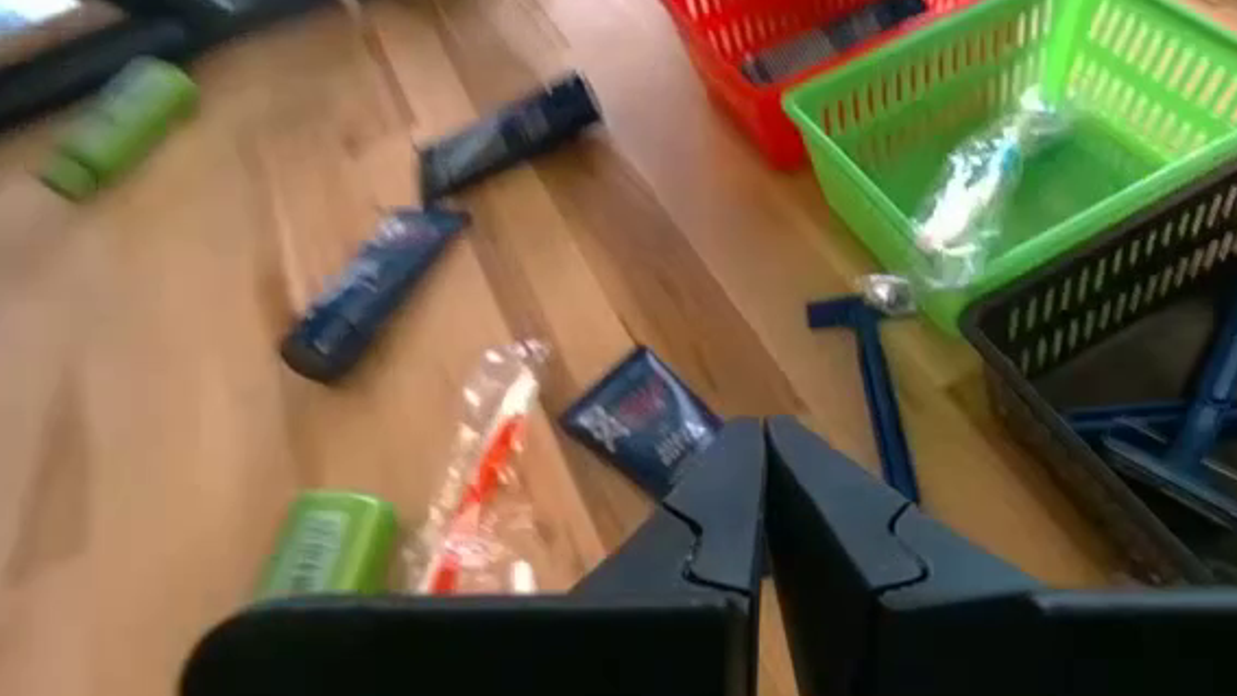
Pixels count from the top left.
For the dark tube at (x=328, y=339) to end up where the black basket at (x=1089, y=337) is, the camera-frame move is 289 mm to the right, 2 mm up and 37 mm back.
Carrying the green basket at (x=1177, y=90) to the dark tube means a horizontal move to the left in the frame.
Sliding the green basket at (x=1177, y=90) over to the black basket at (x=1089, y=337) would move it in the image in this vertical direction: down.
